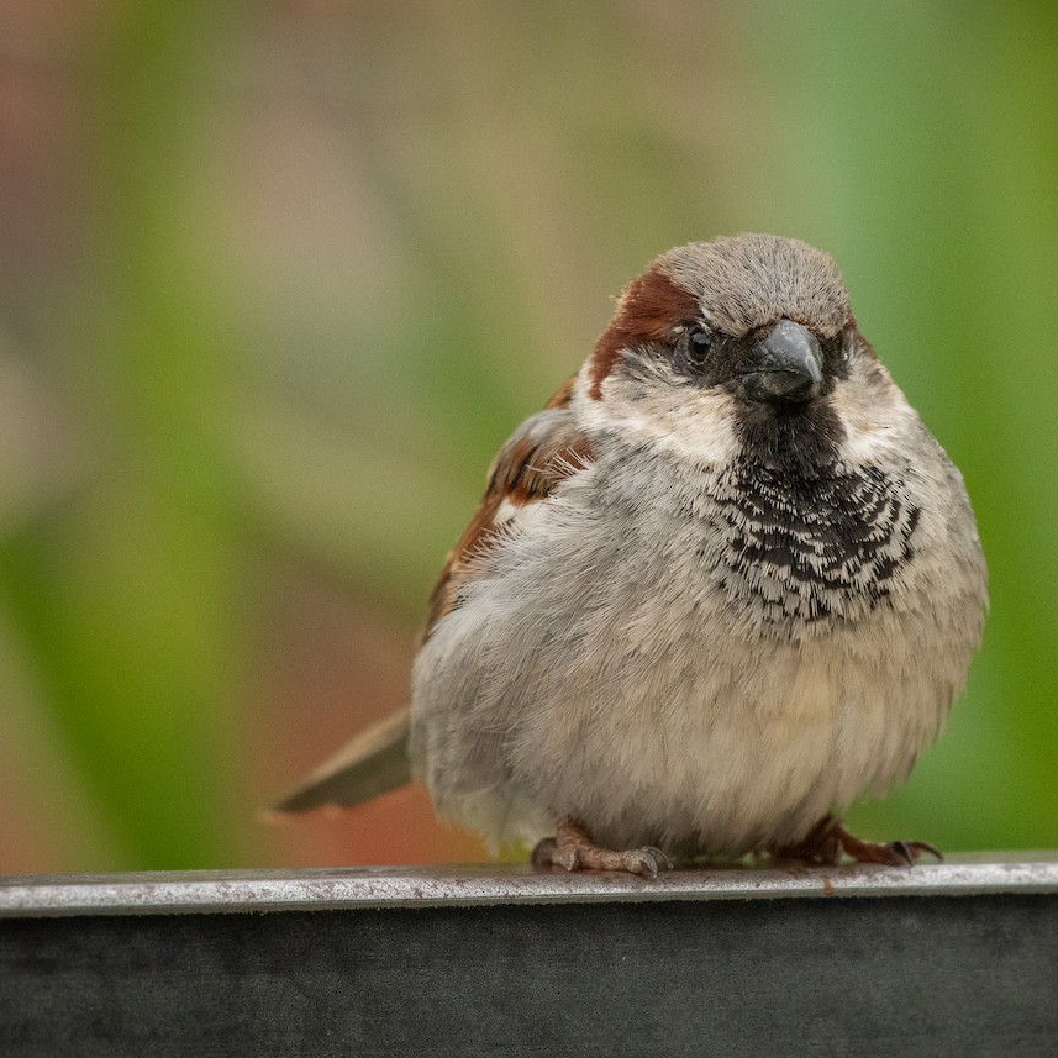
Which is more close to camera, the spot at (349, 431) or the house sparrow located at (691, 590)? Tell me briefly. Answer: It's the house sparrow located at (691, 590).
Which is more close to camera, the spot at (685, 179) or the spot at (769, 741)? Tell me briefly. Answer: It's the spot at (769, 741).
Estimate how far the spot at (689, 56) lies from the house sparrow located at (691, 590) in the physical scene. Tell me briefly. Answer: Close to 167 millimetres.
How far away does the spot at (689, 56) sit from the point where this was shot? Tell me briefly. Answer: Maybe 489 millimetres.
